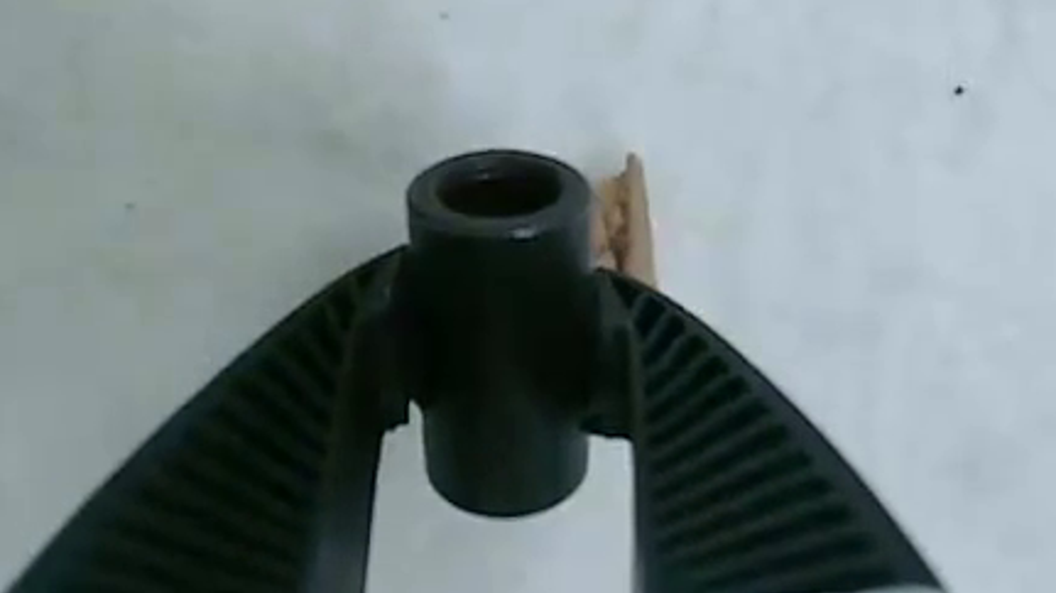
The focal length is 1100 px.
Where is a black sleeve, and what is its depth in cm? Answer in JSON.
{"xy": [501, 346], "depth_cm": 11.5}
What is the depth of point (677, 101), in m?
0.141
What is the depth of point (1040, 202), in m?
0.145
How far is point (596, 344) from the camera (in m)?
0.120
